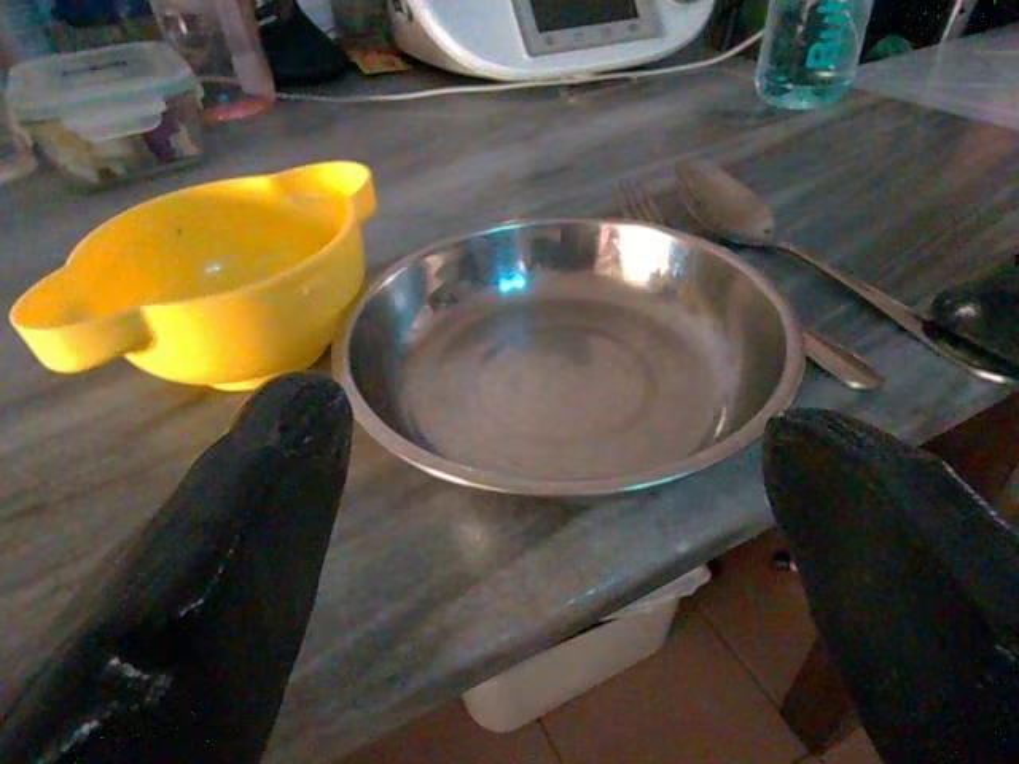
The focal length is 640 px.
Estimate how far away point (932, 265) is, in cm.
29.7
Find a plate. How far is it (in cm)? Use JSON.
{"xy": [566, 360], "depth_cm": 25.5}
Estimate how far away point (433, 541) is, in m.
0.193
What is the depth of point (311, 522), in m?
0.083
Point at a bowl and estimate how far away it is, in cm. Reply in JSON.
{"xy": [201, 271], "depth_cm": 28.2}
